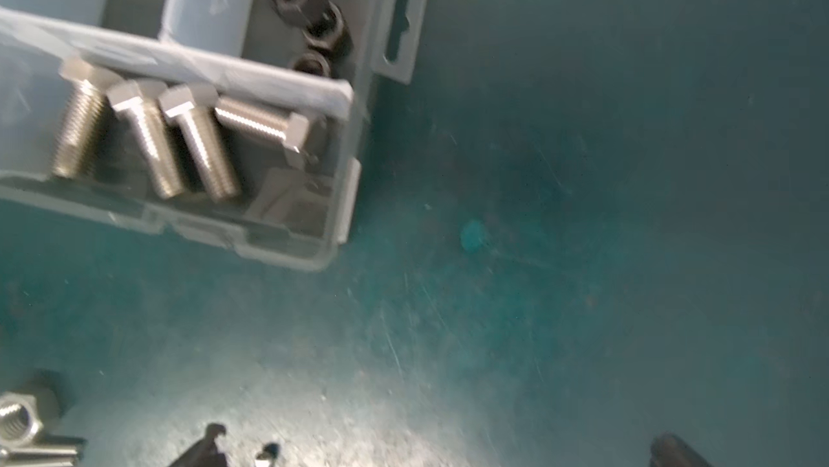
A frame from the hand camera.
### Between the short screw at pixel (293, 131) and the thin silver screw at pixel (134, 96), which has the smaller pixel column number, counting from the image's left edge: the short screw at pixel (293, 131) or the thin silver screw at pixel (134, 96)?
The thin silver screw.

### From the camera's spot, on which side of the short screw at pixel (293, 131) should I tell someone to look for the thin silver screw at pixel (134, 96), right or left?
Left.

